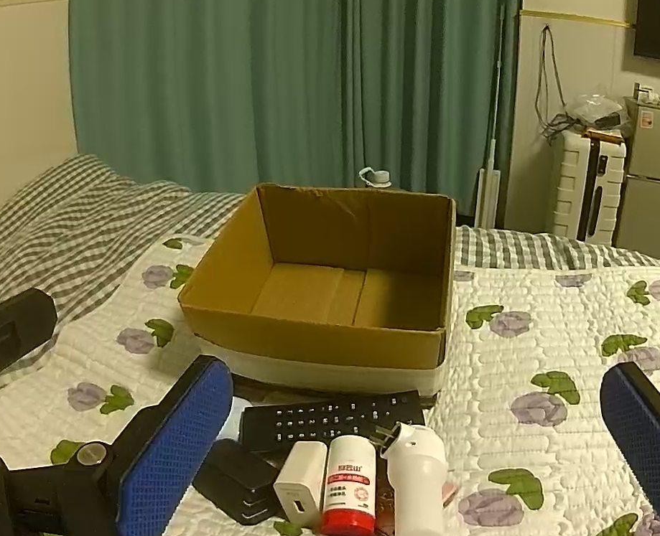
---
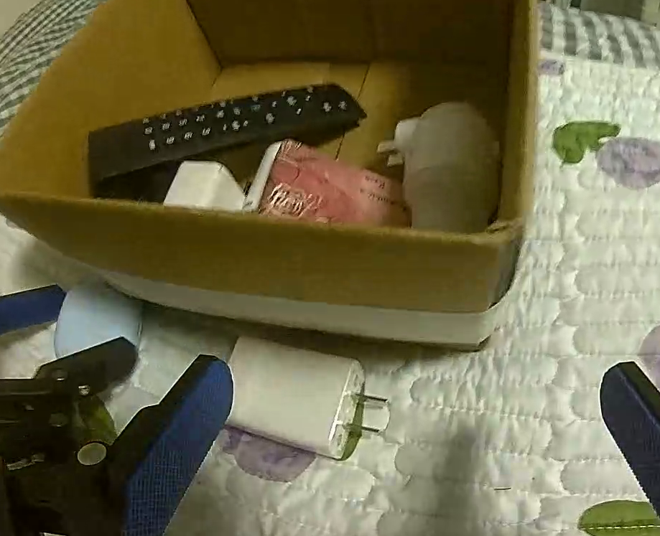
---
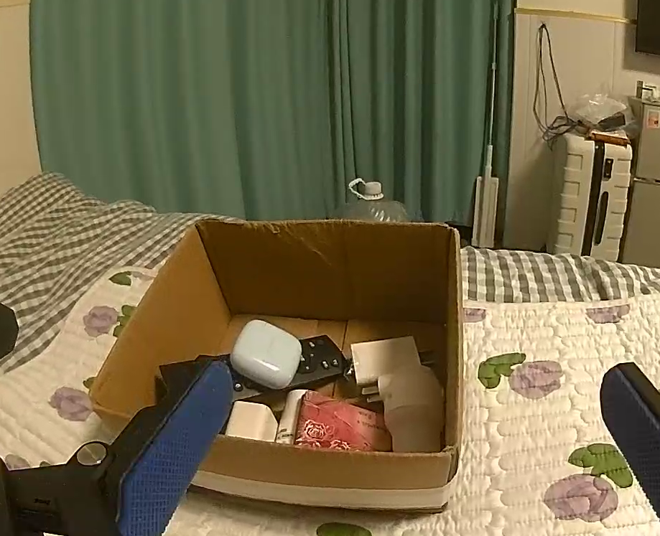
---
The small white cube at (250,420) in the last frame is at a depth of 0.290 metres.
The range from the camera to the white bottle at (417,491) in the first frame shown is 0.273 metres.
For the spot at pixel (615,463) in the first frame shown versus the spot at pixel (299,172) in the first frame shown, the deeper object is the spot at pixel (299,172) in the first frame shown.
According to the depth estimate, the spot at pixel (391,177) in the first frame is 2.459 metres from the camera.
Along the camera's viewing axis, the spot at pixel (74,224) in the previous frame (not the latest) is 0.141 metres out.
